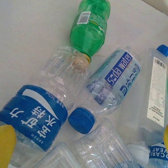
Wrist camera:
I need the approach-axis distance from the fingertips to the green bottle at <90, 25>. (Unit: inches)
~7 inches
